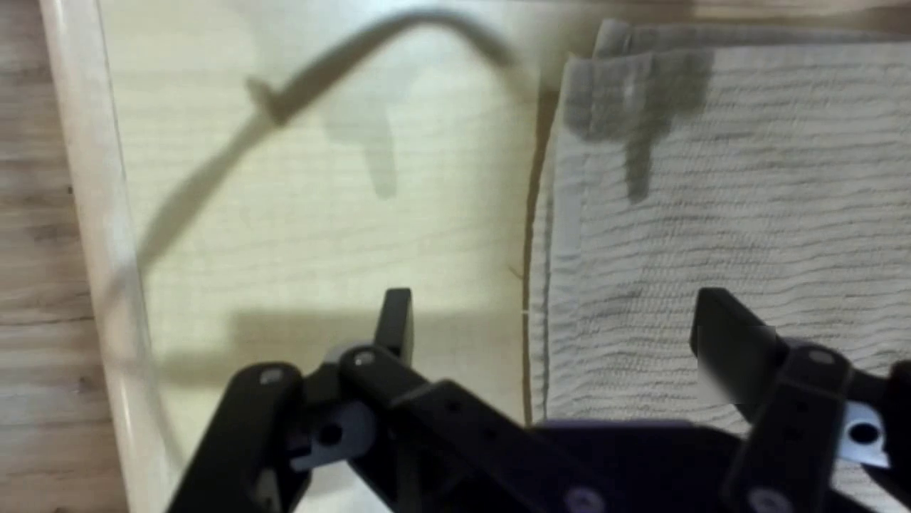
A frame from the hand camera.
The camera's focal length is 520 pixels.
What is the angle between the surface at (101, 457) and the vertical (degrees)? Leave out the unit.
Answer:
90
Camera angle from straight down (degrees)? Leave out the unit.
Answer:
15
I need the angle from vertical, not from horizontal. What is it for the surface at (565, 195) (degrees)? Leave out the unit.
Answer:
63
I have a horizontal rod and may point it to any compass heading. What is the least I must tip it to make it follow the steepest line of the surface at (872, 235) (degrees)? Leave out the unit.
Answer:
3
